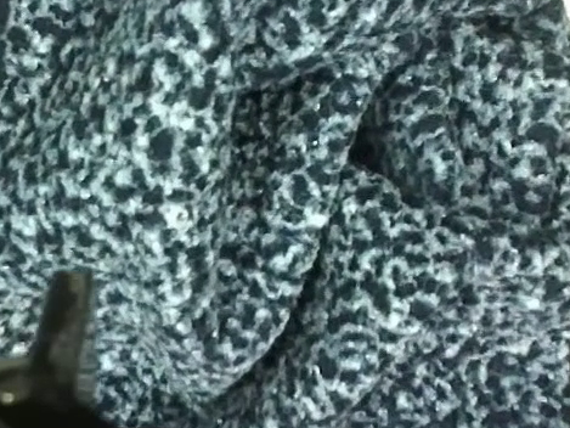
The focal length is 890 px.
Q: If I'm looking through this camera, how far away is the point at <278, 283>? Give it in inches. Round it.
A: The distance from the camera to the point at <278, 283> is 15 inches.
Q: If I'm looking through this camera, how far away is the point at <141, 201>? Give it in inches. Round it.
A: The distance from the camera to the point at <141, 201> is 14 inches.
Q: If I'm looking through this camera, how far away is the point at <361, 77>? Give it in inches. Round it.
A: The distance from the camera to the point at <361, 77> is 15 inches.
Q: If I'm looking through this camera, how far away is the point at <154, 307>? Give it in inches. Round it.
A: The distance from the camera to the point at <154, 307> is 15 inches.
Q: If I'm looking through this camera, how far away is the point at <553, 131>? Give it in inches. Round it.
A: The distance from the camera to the point at <553, 131> is 15 inches.
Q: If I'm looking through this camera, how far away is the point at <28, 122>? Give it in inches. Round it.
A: The distance from the camera to the point at <28, 122> is 16 inches.
